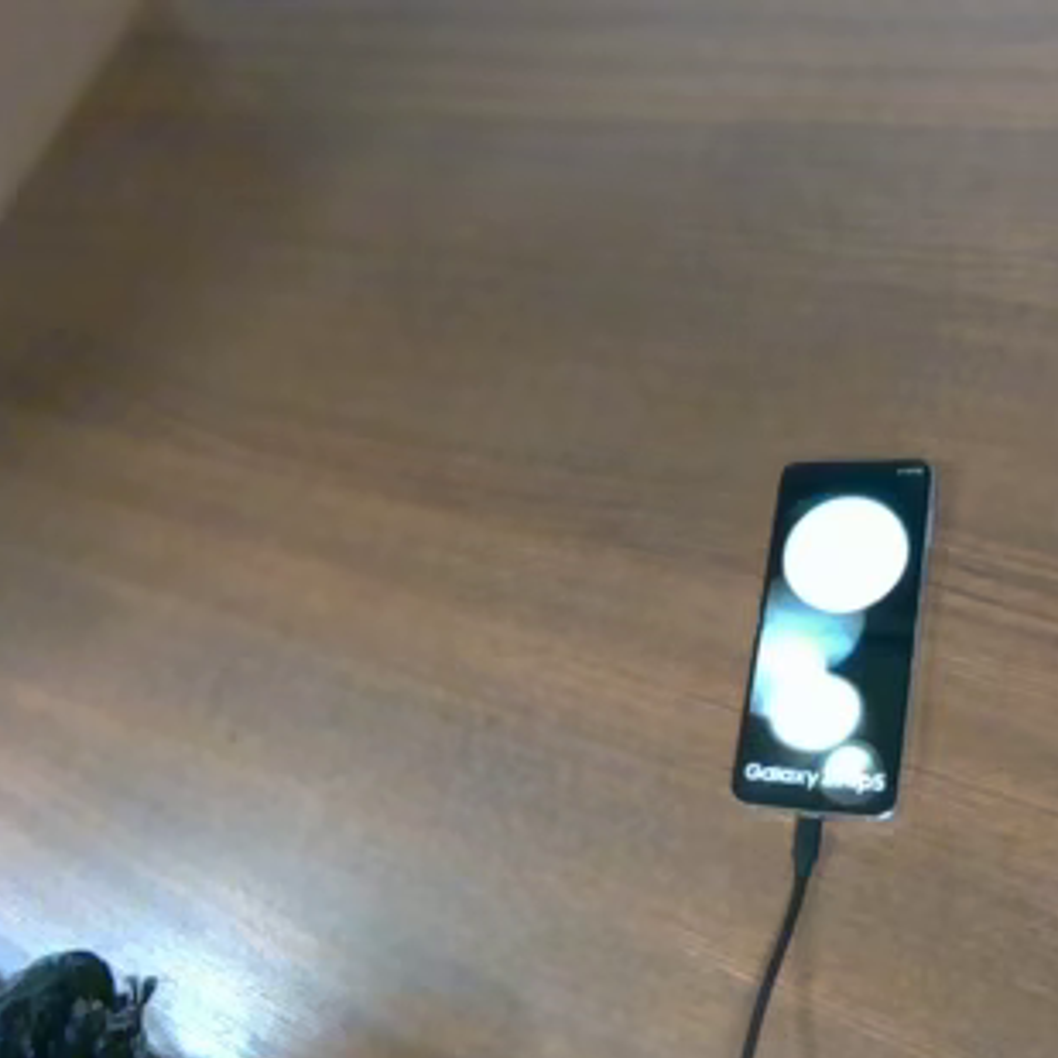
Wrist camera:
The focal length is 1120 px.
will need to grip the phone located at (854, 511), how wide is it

0.069m

